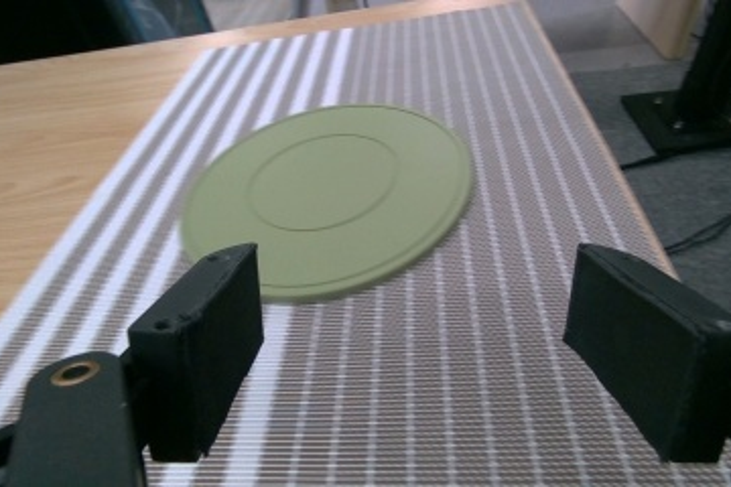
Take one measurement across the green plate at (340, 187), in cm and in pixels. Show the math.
True span ≈ 15.5 cm
Edges: (187, 249), (468, 155)
Span in the image = √((468 - 187)² + (249 - 155)²) = 296 px
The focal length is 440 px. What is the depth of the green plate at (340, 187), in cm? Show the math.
Distance from the camera = focal length · true span / span in the image = 440 · 15.5 / 296 = 23.0 cm
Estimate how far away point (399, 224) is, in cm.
21.1
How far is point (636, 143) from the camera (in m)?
1.290
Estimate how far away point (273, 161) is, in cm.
26.6
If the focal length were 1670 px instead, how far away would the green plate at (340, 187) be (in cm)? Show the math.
Distance from the camera = focal length · true span / span in the image = 1670 · 15.5 / 296 = 87.4 cm
